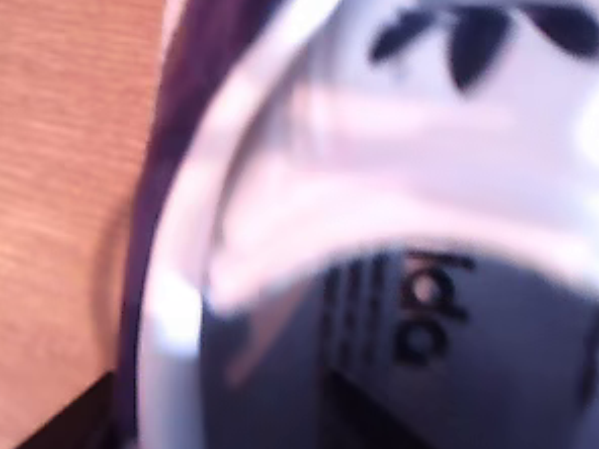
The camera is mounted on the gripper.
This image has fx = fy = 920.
farthest of the surface at (25, 365) and the surface at (343, 425): the surface at (25, 365)
distance camera to the surface at (67, 195): 173 millimeters
point-to-point distance the surface at (96, 98)–the surface at (53, 130): 10 millimeters
the surface at (86, 441) camera depth: 105 millimeters
the surface at (73, 11) depth (from camera): 170 millimeters
